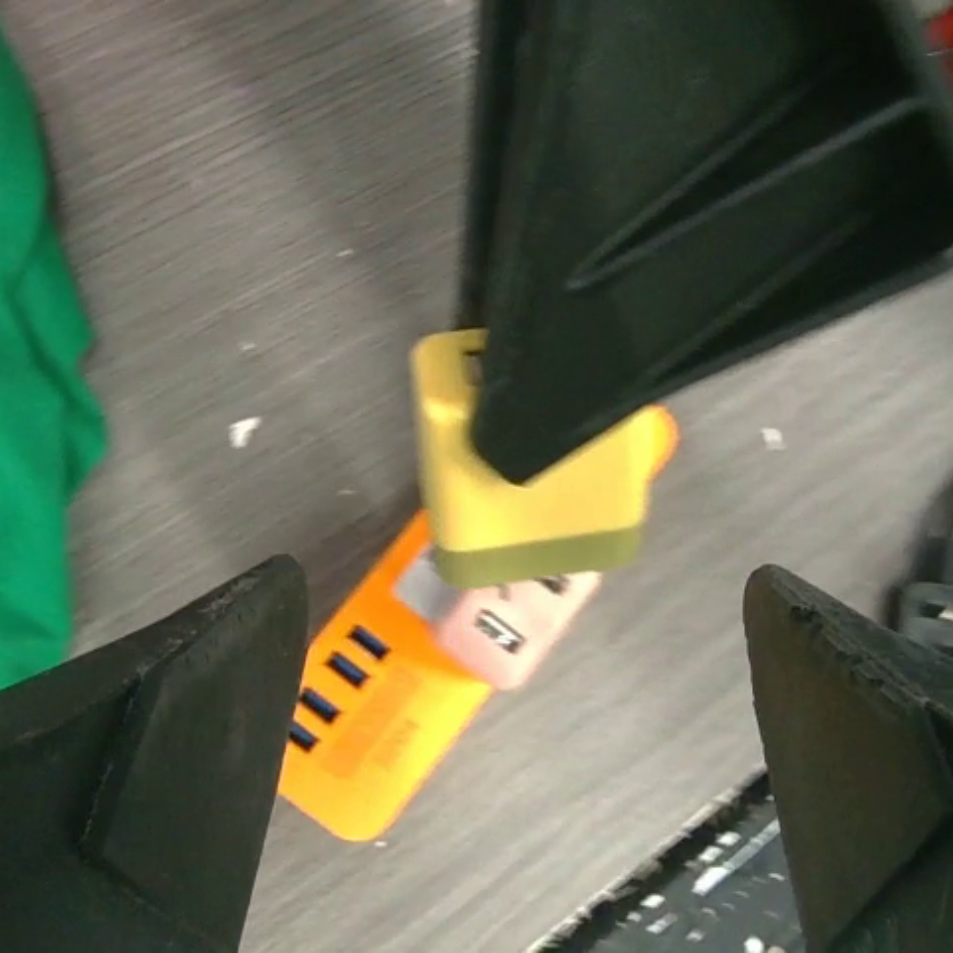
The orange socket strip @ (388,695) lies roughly 110 mm from the fingertips.
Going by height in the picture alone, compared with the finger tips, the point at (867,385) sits higher.
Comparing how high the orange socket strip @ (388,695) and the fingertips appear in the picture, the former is lower.
